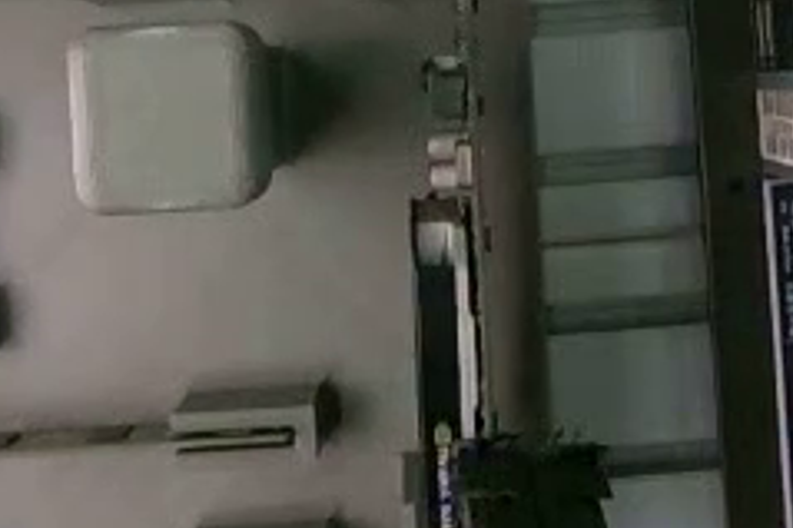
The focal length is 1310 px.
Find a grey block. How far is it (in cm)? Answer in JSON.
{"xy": [167, 101], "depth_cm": 20.0}
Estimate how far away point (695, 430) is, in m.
0.350
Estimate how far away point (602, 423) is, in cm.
35.1
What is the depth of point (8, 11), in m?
0.338
